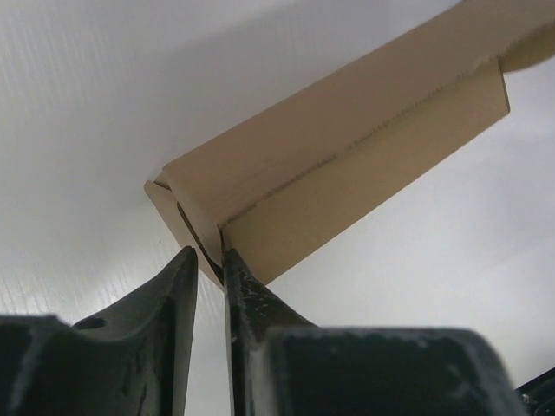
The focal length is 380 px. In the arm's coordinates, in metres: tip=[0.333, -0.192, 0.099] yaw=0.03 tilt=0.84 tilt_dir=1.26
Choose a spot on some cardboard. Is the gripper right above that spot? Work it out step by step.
Cardboard: pixel (270, 188)
Going straight down, the gripper lands at: (208, 252)
Error right in the picture ≈ 0.020 m
Error up in the picture ≈ 0.026 m
Picture right, in the arm's axes = (cos(yaw), sin(yaw)) = (cos(0.03), sin(0.03)) = (1.000, 0.030)
Picture up, in the arm's axes = (-sin(yaw), cos(yaw)) = (-0.030, 1.000)
Move = error right × picture right + error up × picture up = 0.020 × (1.000, 0.030) + 0.026 × (-0.030, 1.000) = (0.019, 0.027) m
New position = tip + move = (0.333, -0.192) + (0.019, 0.027) = (0.352, -0.165) m
Distance to move = √(0.019² + 0.027²) = 0.033 m
Lined up (within 0.02 m)? 0.033 ≥ 0.02, so no
